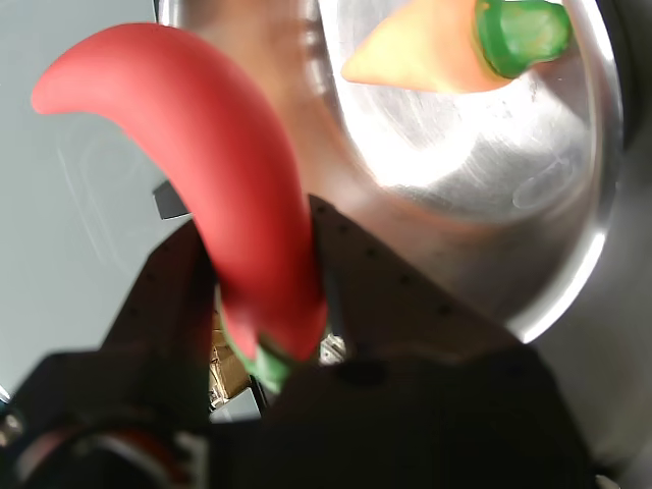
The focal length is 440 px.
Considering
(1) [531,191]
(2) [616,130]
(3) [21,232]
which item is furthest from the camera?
(3) [21,232]

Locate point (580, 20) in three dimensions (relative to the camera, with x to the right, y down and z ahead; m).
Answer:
(0.051, -0.044, 0.061)

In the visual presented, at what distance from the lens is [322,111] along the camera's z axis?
0.254 m

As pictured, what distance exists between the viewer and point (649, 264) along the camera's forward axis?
0.159 meters

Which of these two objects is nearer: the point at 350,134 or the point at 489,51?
the point at 489,51

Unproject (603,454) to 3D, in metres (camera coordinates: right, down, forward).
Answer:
(0.207, 0.150, 0.224)

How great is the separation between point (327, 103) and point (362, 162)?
42mm

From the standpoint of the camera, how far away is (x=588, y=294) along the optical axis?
19.6 cm

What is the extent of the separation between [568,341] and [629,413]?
0.236ft

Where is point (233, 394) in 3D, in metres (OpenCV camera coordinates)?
(-0.145, 0.262, 0.739)

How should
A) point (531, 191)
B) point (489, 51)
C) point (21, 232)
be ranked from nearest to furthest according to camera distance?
1. point (489, 51)
2. point (531, 191)
3. point (21, 232)

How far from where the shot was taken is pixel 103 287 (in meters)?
0.457

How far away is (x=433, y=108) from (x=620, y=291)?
0.141 meters

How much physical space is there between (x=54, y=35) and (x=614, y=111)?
412 millimetres

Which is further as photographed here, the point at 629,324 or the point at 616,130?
the point at 629,324

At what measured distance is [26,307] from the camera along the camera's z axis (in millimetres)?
391

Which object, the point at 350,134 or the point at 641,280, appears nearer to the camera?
the point at 641,280

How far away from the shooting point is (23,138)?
32.3 centimetres

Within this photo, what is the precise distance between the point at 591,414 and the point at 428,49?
0.244m

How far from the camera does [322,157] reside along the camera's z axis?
0.254 metres

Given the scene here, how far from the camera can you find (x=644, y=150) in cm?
13.9

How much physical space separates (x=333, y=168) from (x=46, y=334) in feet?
1.281

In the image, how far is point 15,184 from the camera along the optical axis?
33.5cm
